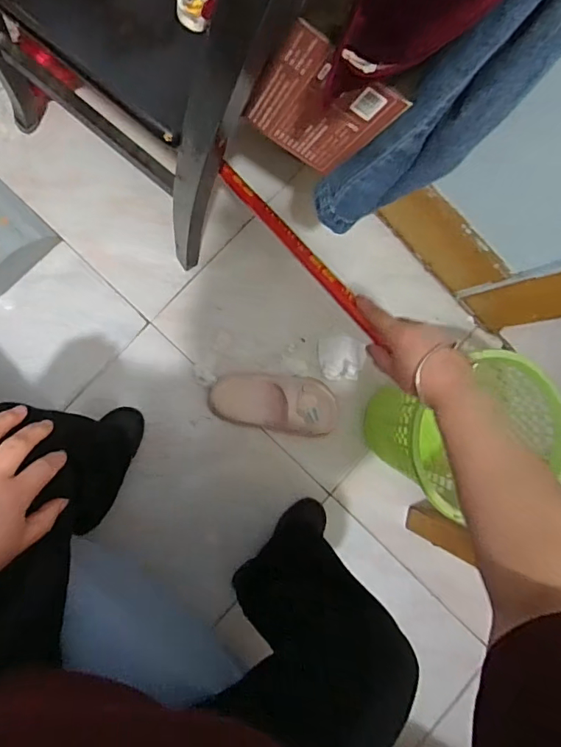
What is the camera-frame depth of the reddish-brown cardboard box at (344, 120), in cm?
44.7
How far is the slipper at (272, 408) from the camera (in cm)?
90.8
